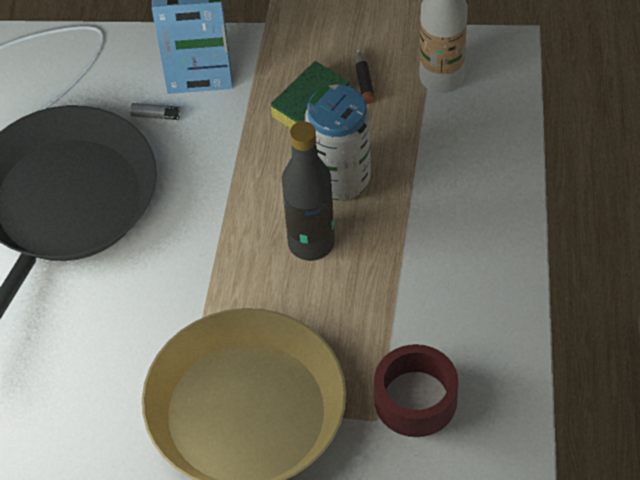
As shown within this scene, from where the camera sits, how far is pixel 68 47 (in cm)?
235.4

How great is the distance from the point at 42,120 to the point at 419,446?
2.206 ft

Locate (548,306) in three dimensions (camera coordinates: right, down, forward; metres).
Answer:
(0.282, 0.082, 2.097)

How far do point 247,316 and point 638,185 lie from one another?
4.330 feet

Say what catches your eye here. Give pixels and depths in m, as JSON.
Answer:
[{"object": "marker", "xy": [364, 79], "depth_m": 2.281}, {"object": "box", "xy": [193, 45], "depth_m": 2.222}]

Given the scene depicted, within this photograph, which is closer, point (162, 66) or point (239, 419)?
point (239, 419)

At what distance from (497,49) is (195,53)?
416mm

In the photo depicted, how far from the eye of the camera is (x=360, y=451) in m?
1.998

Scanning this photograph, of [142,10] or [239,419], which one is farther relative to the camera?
[142,10]

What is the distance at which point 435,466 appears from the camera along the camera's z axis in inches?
78.10

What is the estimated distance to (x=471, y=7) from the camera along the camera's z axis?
3429 mm

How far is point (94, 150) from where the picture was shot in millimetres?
2250

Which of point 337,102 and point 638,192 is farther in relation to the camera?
point 638,192

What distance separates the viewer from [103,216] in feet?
7.188

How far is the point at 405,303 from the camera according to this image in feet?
6.913

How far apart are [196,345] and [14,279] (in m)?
0.240

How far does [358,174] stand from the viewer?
7.071ft

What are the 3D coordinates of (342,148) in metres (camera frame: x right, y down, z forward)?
(0.028, -0.113, 2.096)
